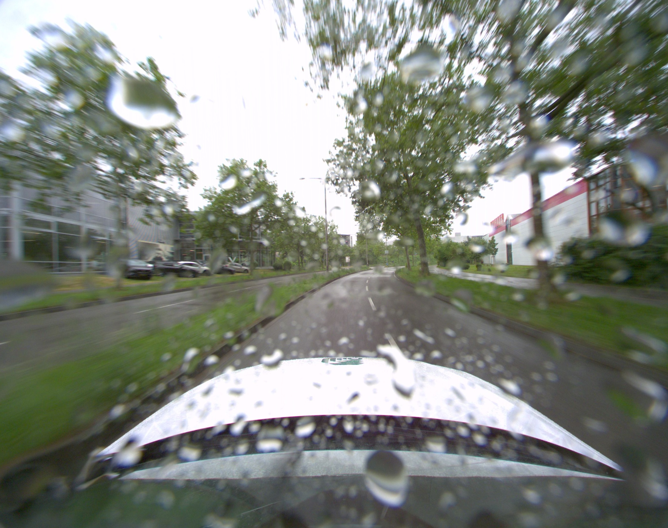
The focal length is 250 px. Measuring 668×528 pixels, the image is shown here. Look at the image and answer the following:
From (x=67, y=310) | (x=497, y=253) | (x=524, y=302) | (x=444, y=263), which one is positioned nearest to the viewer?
(x=524, y=302)

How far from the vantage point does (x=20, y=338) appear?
5466 millimetres

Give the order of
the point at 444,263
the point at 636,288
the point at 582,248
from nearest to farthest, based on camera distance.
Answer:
the point at 636,288, the point at 582,248, the point at 444,263

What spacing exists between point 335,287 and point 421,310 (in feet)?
27.3

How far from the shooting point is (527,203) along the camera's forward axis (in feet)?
24.5

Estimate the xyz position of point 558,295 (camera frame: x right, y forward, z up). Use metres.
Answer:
(6.17, 7.02, -0.91)

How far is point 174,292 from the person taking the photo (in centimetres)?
1415

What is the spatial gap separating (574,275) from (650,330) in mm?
12822

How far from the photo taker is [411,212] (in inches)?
893

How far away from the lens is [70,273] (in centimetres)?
2222

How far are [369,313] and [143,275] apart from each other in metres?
22.9

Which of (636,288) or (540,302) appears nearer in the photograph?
(540,302)

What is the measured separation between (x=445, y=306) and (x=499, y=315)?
2377 mm

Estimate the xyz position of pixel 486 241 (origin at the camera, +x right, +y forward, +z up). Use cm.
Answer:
(2988, 5037, 418)

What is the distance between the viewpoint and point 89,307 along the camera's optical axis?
30.9 feet

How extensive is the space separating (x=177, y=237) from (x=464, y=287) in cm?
4318

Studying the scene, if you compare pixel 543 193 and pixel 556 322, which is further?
pixel 543 193

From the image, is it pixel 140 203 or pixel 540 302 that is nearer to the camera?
pixel 540 302

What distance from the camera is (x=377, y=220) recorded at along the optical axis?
3621cm

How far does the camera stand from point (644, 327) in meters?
4.72

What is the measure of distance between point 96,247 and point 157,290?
124 feet

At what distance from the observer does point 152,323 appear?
4769 mm

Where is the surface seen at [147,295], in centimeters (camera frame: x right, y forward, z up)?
(-950, 1239, -162)
